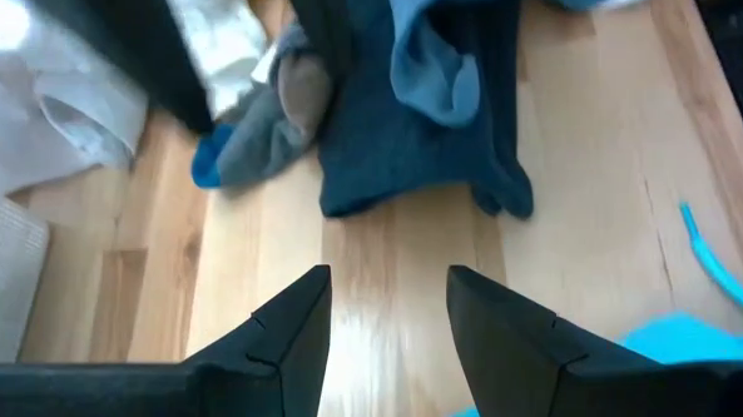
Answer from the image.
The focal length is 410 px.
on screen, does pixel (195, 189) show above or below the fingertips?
Above.
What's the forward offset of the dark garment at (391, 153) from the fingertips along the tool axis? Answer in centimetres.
9.9cm.
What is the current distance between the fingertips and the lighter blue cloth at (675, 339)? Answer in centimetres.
approx 14.9cm
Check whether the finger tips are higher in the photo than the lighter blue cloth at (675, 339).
Yes.
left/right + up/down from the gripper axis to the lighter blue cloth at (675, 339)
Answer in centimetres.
Right by 13.0cm, then down by 5.2cm.
